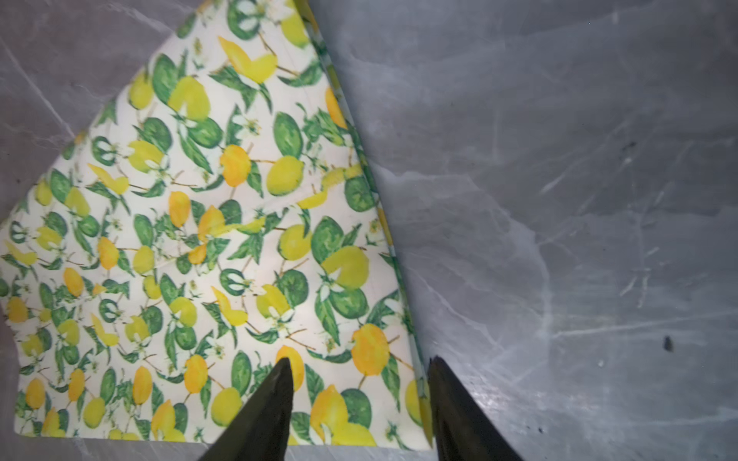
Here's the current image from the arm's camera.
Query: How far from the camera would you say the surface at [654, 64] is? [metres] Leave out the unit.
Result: 0.104
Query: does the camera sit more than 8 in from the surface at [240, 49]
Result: No
